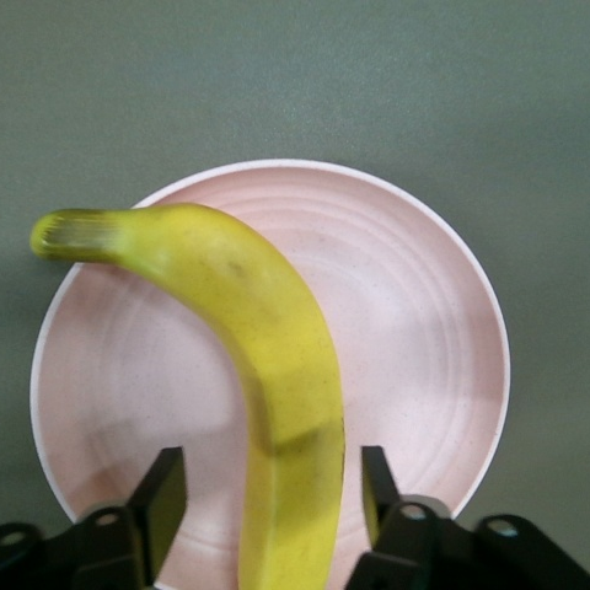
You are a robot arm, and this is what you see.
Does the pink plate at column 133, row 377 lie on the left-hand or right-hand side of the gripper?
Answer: left
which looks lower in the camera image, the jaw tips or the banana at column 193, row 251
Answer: the jaw tips
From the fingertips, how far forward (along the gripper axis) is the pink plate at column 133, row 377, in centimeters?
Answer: 3.6
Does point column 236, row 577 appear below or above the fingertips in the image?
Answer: below
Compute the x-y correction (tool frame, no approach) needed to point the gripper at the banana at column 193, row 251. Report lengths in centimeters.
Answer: left by 2.1, then up by 7.6
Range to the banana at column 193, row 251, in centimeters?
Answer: 13.4
